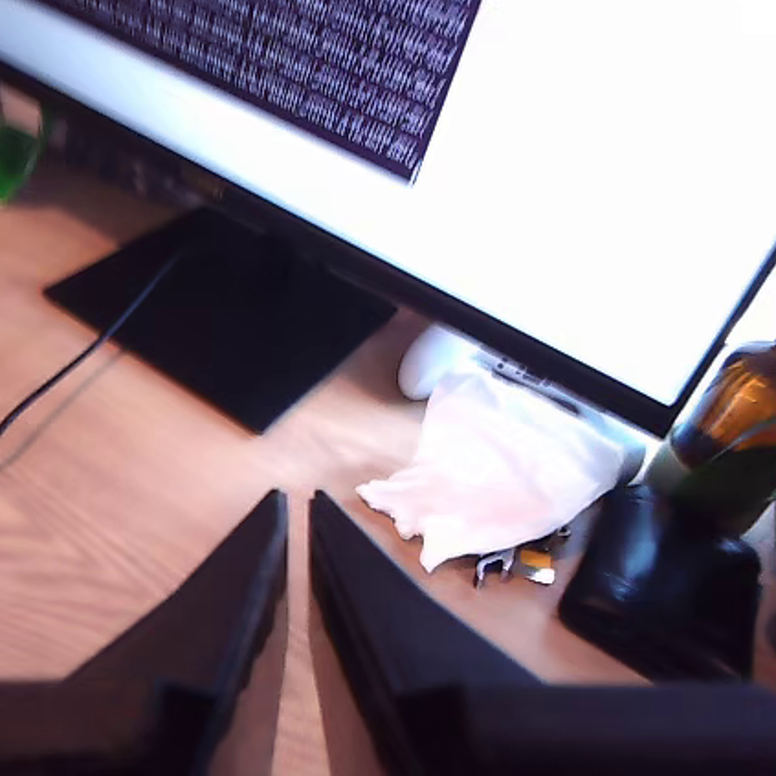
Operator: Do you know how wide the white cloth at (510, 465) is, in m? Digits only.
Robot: 0.09
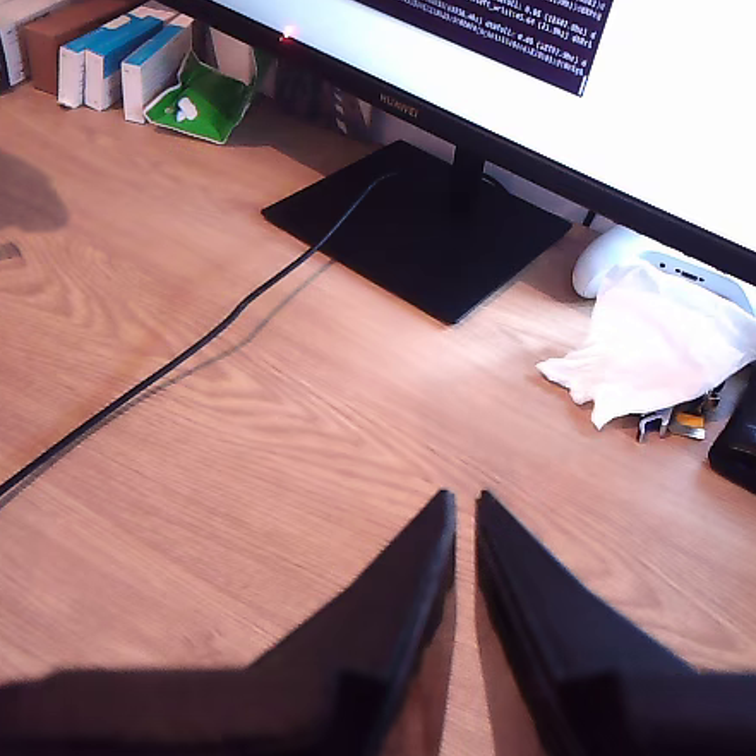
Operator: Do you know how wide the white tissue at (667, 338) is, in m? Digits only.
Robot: 0.09
